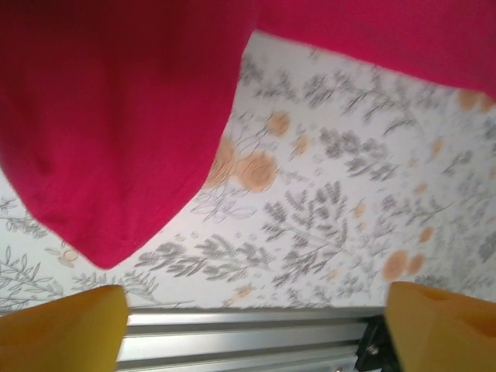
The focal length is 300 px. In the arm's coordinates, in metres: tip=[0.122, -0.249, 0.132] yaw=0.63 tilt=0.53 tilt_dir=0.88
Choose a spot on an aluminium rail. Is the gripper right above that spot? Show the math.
Aluminium rail: pixel (248, 342)
Where the gripper would land: (165, 192)
Error right in the image ~ 0.058 m
Error up in the image ~ -0.153 m
Image right, in the arm's axes = (cos(yaw), sin(yaw)) = (cos(0.63), sin(0.63)) = (0.808, 0.589)
Image up, in the arm's axes = (-sin(yaw), cos(yaw)) = (-0.589, 0.808)
Move = error right * image right + error up * image up = 0.058 * (0.808, 0.589) + (-0.153) * (-0.589, 0.808) = (0.137, -0.089) m
New position = tip + move = (0.122, -0.249) + (0.137, -0.089) = (0.259, -0.338) m
Distance to move = sqrt(0.137**2 + (-0.089)**2) = 0.163 m
Lined up (within 0.02 m)? 0.163 >= 0.02, so no
